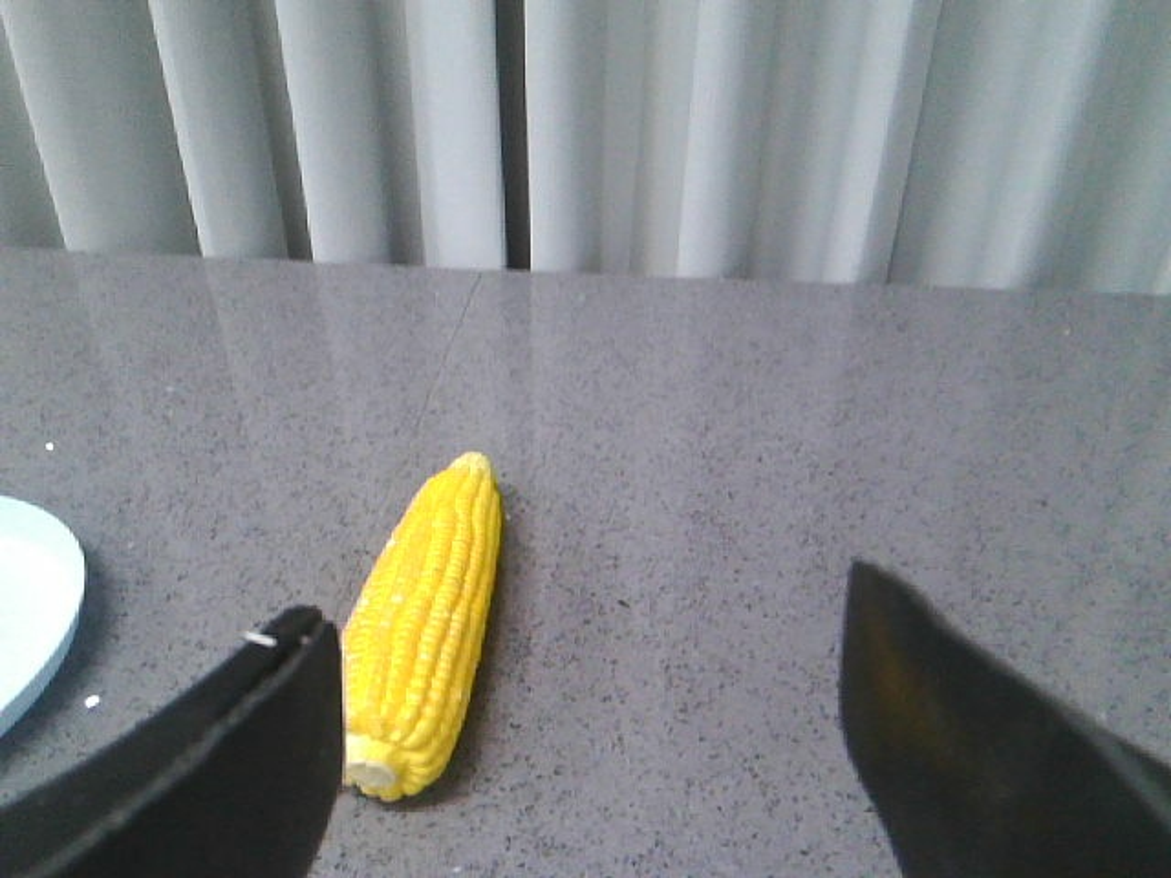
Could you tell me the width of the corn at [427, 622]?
5.1 cm

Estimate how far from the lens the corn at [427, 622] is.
32.8 cm

